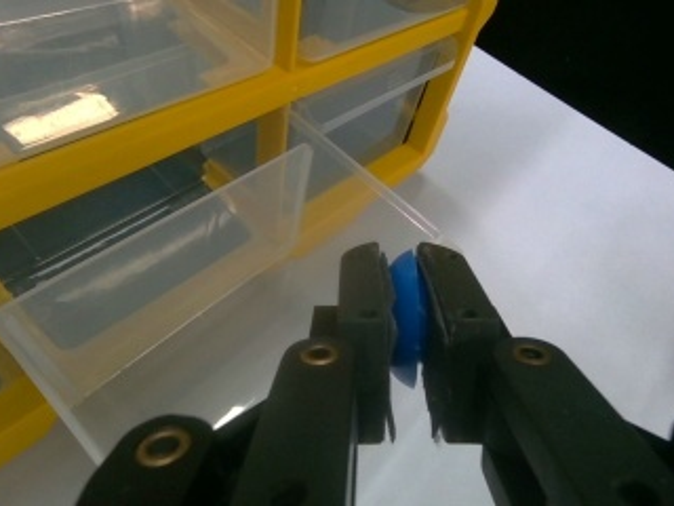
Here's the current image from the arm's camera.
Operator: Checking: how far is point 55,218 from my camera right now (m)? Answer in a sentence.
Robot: Point 55,218 appears at a camera distance of 0.225 metres.
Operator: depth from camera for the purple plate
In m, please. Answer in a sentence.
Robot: I can't find the purple plate in this picture.
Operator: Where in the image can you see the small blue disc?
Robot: 405,321
